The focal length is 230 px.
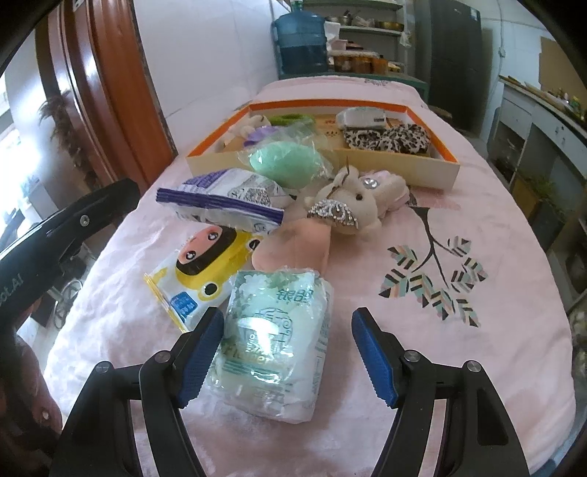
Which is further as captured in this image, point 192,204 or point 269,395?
point 192,204

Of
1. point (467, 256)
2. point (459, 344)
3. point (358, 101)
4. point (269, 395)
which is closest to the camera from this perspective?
point (269, 395)

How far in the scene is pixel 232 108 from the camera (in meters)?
0.515

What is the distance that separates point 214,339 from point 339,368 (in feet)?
0.222

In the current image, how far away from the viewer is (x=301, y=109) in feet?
1.144

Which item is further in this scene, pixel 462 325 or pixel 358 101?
pixel 358 101

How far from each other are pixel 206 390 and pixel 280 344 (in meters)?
0.059

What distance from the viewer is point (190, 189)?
11.6 centimetres

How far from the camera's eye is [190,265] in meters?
0.151

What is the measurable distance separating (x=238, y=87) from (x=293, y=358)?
70.5cm

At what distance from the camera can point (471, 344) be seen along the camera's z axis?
0.101 meters

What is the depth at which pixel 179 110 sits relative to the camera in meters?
0.322

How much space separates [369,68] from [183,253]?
125.6cm

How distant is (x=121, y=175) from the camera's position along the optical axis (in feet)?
0.902

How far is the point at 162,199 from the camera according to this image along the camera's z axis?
0.373 feet

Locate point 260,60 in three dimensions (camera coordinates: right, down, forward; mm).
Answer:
(-114, -747, 652)

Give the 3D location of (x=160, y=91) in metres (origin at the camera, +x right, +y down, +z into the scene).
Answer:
(-0.213, -0.264, 0.261)

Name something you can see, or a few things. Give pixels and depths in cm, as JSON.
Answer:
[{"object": "yellow cartoon packet", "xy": [200, 271], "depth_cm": 14.5}, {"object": "pale green tissue pack", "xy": [273, 341], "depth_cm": 9.5}, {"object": "purple-striped wipes pack", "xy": [223, 200], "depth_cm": 11.2}, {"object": "orange-rimmed box", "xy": [422, 170], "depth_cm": 18.1}, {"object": "plush toy", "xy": [352, 205], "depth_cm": 14.1}]
